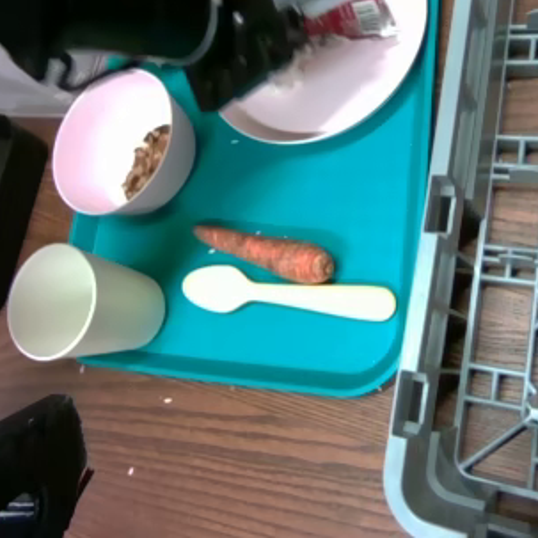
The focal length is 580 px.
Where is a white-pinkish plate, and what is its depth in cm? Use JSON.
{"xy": [295, 112], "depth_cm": 44.0}
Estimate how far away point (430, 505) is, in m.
0.265
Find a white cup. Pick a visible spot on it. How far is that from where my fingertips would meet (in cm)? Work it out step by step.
Where the fingertips would meet: at (353, 427), depth: about 9.5 cm
White cup: at (86, 304), depth: about 39.8 cm
Ahead = object depth - fingertip depth = 39.8 - 9.5 = 30.3 cm
Right of the fingertips: about -18.6 cm
Down from the fingertips: about 2.7 cm
Total distance = sqrt(ahead^2 + right^2 + down^2) = sqrt(30.3^2 + (-18.6)^2 + 2.7^2) = 35.7 cm
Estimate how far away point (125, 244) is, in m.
0.475
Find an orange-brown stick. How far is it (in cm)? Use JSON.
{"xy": [295, 260], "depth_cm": 38.5}
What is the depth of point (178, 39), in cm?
31.3
